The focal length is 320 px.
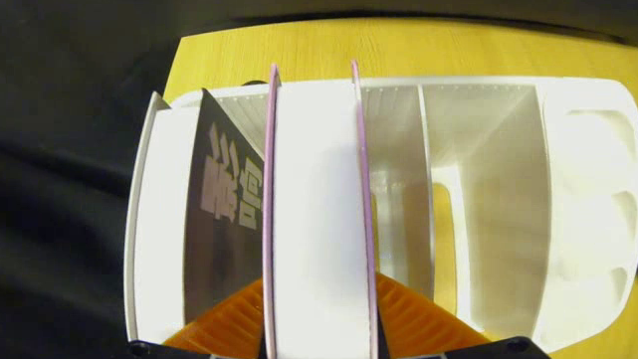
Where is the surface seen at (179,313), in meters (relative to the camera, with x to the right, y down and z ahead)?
(-0.053, 0.061, 0.105)

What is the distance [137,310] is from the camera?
0.107 m

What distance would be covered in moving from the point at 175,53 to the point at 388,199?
402 mm

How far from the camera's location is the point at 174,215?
121 mm

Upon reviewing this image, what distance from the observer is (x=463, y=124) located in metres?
0.235

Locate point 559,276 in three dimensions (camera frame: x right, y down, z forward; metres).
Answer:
(0.157, 0.079, 0.158)

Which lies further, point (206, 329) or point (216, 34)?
point (216, 34)

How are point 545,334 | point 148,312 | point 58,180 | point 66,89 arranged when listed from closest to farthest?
point 148,312 < point 545,334 < point 66,89 < point 58,180

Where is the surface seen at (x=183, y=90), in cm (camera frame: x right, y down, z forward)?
(-19.2, -13.7, 40.4)

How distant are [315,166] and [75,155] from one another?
1.734 feet

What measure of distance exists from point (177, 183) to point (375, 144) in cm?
18.3

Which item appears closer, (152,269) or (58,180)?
(152,269)

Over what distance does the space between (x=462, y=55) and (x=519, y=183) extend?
0.267 metres

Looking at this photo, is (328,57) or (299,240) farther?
(328,57)

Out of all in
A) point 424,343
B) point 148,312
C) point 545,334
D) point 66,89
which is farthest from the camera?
point 66,89

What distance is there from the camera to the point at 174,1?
0.312m

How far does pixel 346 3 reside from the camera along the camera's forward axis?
0.342m

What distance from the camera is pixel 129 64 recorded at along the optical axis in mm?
393

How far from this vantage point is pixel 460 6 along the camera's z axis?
12.77 inches

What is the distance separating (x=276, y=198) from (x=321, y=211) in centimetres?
1.6

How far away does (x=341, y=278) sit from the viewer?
96mm

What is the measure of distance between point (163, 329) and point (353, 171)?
104mm

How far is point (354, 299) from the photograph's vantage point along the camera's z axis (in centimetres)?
9.3
